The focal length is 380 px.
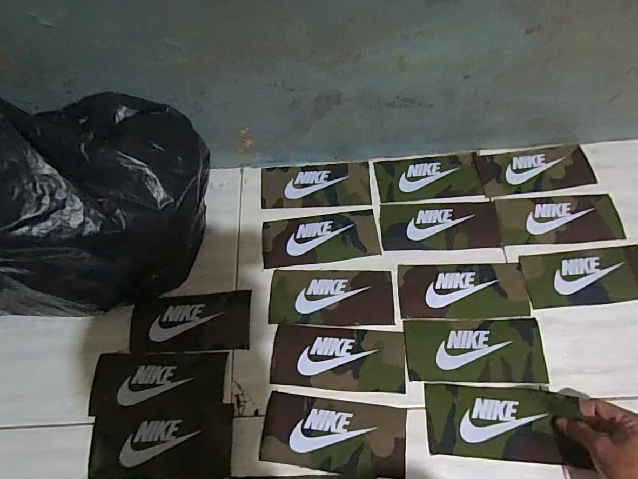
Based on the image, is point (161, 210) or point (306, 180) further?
point (306, 180)

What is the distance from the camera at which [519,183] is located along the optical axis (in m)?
0.604

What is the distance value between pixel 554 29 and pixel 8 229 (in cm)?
61.6

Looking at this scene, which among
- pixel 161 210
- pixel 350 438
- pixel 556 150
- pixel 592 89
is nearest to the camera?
pixel 161 210

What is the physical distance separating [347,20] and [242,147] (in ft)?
0.824

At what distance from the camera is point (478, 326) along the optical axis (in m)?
0.517

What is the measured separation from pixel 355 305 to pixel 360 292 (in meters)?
0.020

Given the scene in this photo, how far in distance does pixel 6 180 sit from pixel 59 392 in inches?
15.78

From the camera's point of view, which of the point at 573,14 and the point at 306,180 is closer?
the point at 573,14

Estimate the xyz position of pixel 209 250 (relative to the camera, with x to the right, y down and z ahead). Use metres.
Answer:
(-0.167, 0.017, 0.582)

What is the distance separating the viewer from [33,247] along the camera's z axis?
1.162ft

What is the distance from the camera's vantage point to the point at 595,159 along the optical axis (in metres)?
0.632

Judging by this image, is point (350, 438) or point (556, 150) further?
point (556, 150)

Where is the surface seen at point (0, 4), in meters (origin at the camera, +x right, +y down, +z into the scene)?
(-0.330, -0.243, 0.394)

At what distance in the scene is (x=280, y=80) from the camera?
1.622 ft

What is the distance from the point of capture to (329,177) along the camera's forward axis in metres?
0.628

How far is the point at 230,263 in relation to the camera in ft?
1.884

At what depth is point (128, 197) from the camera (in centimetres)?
39.1

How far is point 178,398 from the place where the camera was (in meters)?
0.496

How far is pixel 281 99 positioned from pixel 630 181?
1.837ft

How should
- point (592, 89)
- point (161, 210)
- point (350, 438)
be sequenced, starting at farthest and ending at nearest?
point (592, 89), point (350, 438), point (161, 210)

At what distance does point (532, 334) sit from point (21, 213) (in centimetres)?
59.6

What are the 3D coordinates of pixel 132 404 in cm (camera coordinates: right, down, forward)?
(-24.4, 21.5, 49.8)
